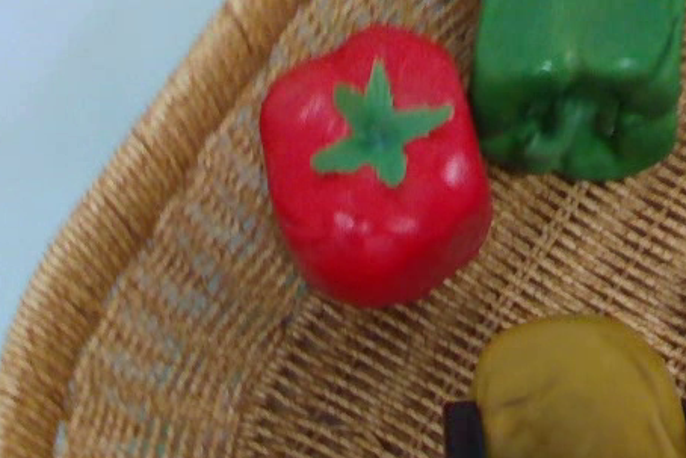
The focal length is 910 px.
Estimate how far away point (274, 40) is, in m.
0.292
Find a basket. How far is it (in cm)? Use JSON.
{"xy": [145, 439], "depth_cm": 29.5}
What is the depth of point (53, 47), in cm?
38.1
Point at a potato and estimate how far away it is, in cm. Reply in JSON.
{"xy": [591, 448], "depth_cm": 17.2}
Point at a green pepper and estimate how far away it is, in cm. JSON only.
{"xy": [582, 68], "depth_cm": 25.9}
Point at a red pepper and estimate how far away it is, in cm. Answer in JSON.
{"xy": [378, 165], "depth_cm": 25.9}
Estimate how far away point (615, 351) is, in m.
0.189
